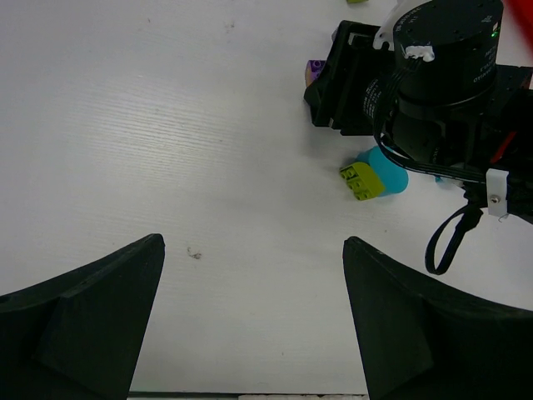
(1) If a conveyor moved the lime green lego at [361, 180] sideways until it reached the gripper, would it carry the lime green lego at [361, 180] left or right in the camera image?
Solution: Left
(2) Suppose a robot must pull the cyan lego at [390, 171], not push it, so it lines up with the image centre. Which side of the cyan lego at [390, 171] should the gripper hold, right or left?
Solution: Left
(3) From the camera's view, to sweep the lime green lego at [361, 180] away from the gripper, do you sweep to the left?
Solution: No
